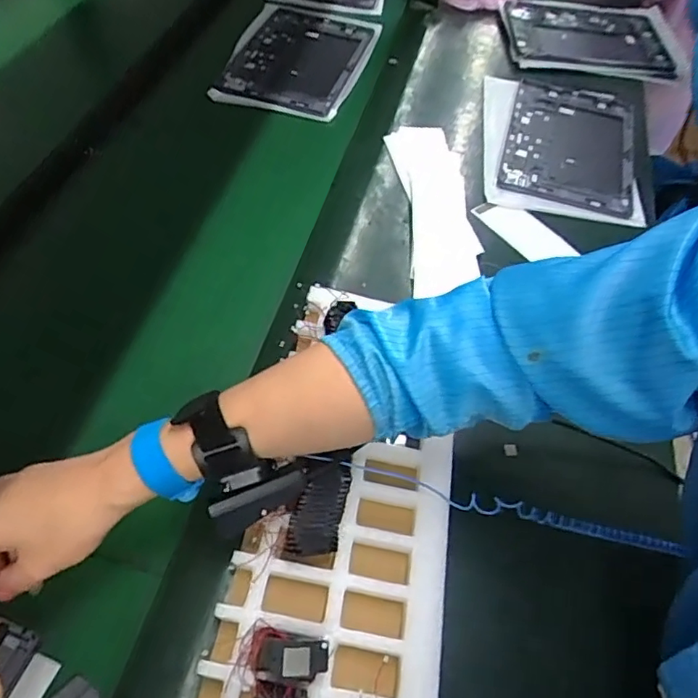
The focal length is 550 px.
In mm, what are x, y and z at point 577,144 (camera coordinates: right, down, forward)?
(299, -268, 717)

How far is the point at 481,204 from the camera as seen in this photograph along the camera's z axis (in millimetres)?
653

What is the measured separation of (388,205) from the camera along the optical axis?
64.1 cm

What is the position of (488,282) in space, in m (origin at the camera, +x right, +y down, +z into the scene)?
(0.088, -0.042, 0.350)

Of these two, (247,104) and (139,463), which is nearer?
(139,463)

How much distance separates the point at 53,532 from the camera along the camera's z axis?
345 mm

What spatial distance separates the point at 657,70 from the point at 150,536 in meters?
0.933

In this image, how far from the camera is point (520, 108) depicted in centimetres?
76.0

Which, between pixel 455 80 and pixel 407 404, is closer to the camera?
pixel 407 404

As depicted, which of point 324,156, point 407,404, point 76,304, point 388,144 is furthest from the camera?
point 76,304

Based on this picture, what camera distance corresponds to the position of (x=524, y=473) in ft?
1.578

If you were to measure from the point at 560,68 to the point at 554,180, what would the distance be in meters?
0.259

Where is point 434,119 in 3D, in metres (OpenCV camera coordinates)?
(0.116, -0.312, 0.746)

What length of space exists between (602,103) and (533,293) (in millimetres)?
622

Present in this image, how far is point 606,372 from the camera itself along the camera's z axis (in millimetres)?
283

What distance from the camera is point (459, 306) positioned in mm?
334

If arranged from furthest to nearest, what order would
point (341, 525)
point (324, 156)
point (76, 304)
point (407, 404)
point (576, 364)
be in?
point (76, 304), point (324, 156), point (341, 525), point (407, 404), point (576, 364)

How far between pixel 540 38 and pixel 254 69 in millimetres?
440

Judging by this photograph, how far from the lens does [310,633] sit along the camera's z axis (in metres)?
0.376

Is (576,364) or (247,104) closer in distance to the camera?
(576,364)

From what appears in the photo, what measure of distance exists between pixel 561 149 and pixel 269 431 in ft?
1.886

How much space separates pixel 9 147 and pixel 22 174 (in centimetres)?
6.7

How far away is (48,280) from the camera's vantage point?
0.936 meters
